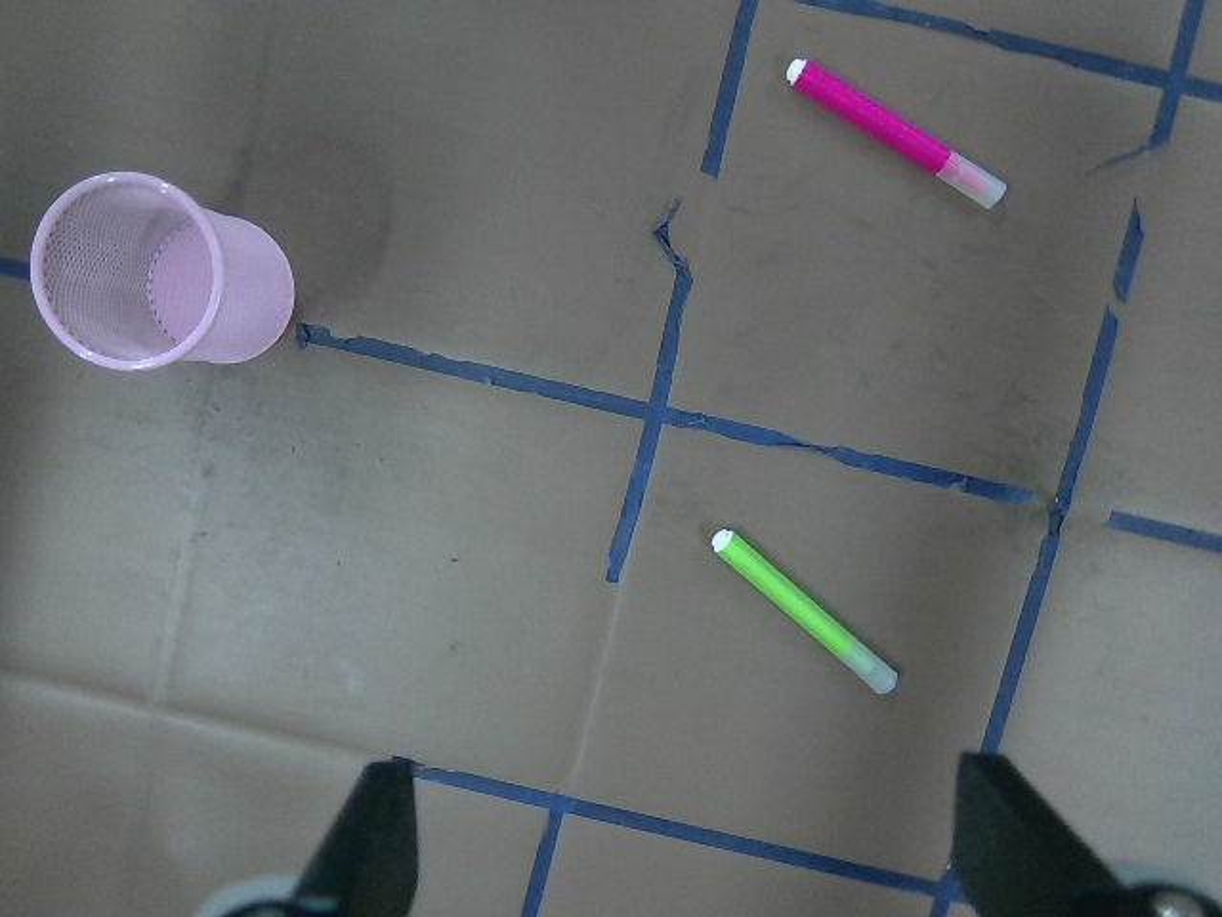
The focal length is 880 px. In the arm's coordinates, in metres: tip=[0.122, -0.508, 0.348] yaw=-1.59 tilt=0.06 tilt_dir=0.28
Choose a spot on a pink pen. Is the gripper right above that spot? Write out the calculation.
Pink pen: at (808, 77)
Spot straight below the gripper: (648, 535)
Offset right in the image ≈ 0.089 m
Offset up in the image ≈ 0.248 m
Image right, in the arm's axes = (cos(yaw), sin(yaw)) = (cos(-1.59), sin(-1.59)) = (-0.019, -1.000)
Image up, in the arm's axes = (-sin(yaw), cos(yaw)) = (1.000, -0.019)
Move = offset right × image right + offset up × image up = 0.089 × (-0.019, -1.000) + 0.248 × (1.000, -0.019) = (0.246, -0.094) m
New position = tip + move = (0.122, -0.508) + (0.246, -0.094) = (0.368, -0.602) m
Length of the move = √(0.246² + (-0.094)²) = 0.263 m
Lined up (within 0.02 m)? 0.263 ≥ 0.02, so no
